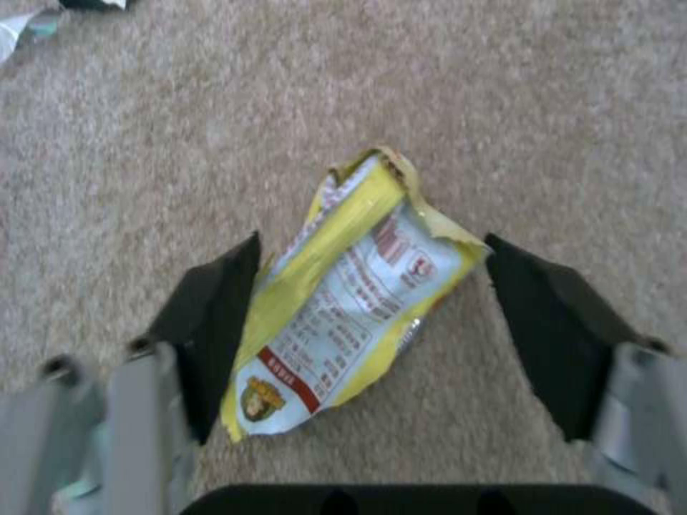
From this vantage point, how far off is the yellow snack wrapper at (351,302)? 11.9 cm.
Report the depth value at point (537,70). 13.9 cm.
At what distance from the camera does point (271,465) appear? 12.7 cm.
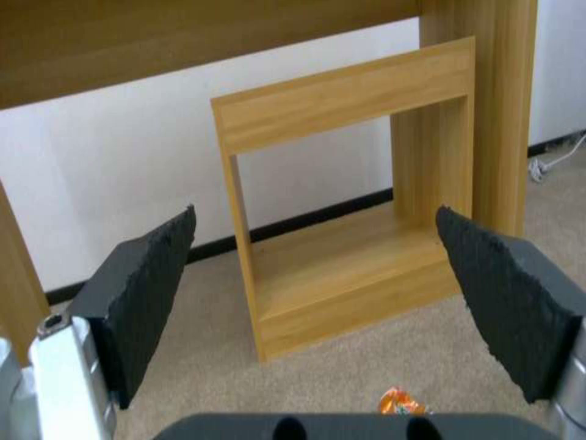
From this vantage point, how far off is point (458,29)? 77.5 cm.
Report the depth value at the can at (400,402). 53.6 cm.
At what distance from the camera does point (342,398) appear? 61.3 cm.
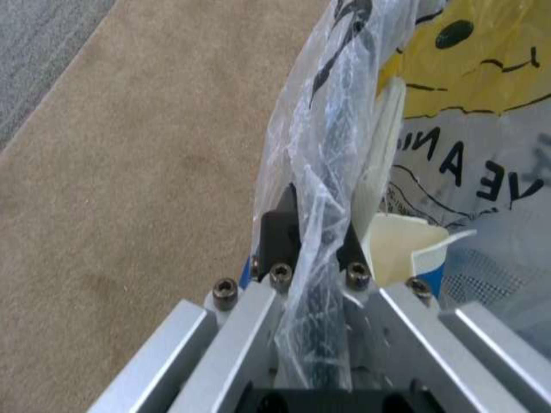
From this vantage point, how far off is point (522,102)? 15.7 cm.
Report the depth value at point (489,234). 19.6 cm.
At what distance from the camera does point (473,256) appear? 20.8 cm.
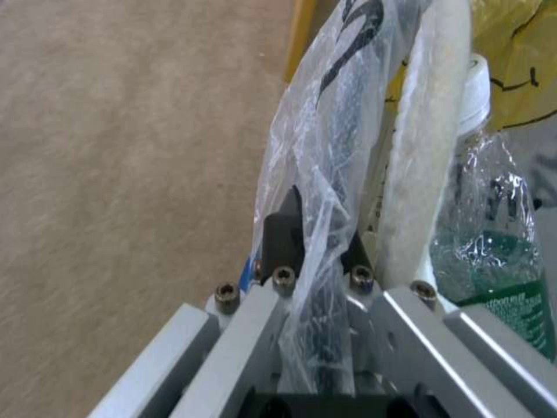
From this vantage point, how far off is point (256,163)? 50.5 cm.
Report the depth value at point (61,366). 32.1 cm.
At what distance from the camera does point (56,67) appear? 49.0 cm.
